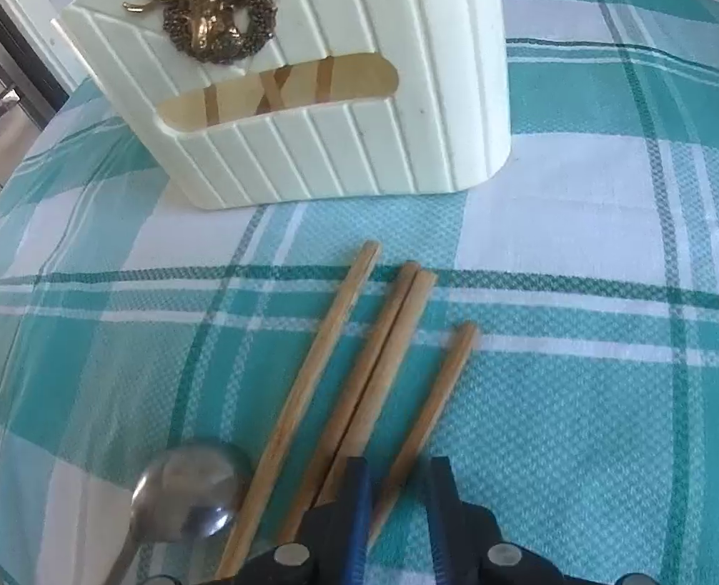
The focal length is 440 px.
the point at 331,259 ↔ the point at 599,310 distance (mm) = 98
distance between the point at 389,177 and the point at 102,454 (mm) = 163
the point at 102,454 camera range (mm) = 153
the point at 133,337 distance to camera (mm) = 179
estimated 3D distance, the point at 639,452 to the point at 326,435 (mm) = 94
farther target (the point at 389,177, the point at 599,310) = point at 389,177
distance from camera to the point at 639,452 (mm) = 101
camera range to the point at 326,435 (mm) = 129
